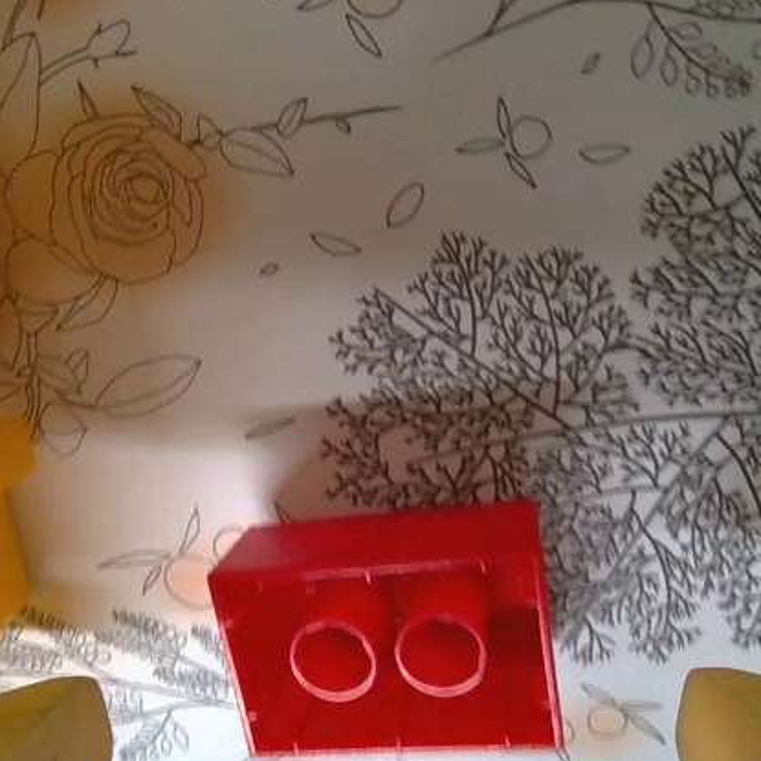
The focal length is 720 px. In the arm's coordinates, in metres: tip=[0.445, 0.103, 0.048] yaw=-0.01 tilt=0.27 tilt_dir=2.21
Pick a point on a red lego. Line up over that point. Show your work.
Red lego: at (386, 631)
Spot straight below the gripper: (403, 671)
Offset right in the picture ≈ -0.003 m
Offset up in the picture ≈ 0.004 m
Picture right, in the arm's axes = (cos(yaw), sin(yaw)) = (cos(-0.01), sin(-0.01)) = (1.000, -0.010)
Picture up, in the arm's axes = (-sin(yaw), cos(yaw)) = (0.010, 1.000)
Move = offset right * picture right + offset up * picture up = -0.003 * (1.000, -0.010) + 0.004 * (0.010, 1.000) = (-0.003, 0.004) m
New position = tip + move = (0.445, 0.103) + (-0.003, 0.004) = (0.442, 0.107) m
Distance to move = sqrt((-0.003)^2 + 0.004^2) = 0.005 m
Lined up to begin with (within 0.02 m)? 0.005 < 0.02, so yes
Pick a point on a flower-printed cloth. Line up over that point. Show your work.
Flower-printed cloth: at (613, 259)
Spot straight below the gripper: (403, 671)
Offset right in the picture ≈ 0.029 m
Offset up in the picture ≈ 0.057 m
Picture right, in the arm's axes = (cos(yaw), sin(yaw)) = (cos(-0.01), sin(-0.01)) = (1.000, -0.010)
Picture up, in the arm's axes = (-sin(yaw), cos(yaw)) = (0.010, 1.000)
Move = offset right * picture right + offset up * picture up = 0.029 * (1.000, -0.010) + 0.057 * (0.010, 1.000) = (0.030, 0.057) m
New position = tip + move = (0.445, 0.103) + (0.030, 0.057) = (0.475, 0.160) m
Distance to move = sqrt(0.030^2 + 0.057^2) = 0.064 m
Lined up to begin with (within 0.02 m)? 0.064 >= 0.02, so no
